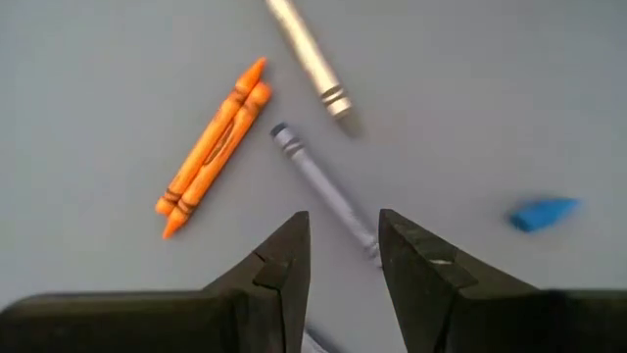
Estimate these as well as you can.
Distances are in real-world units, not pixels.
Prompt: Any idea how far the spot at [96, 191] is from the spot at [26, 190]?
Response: 45 millimeters.

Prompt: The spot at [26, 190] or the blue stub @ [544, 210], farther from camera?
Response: The spot at [26, 190].

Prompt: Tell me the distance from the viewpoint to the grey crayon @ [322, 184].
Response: 156 millimeters.

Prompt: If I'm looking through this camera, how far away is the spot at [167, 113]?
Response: 169 millimeters.

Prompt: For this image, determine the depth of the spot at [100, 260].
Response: 175 millimeters.

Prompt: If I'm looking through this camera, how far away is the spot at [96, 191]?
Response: 175 millimeters.

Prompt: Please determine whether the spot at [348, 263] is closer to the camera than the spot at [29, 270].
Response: Yep.

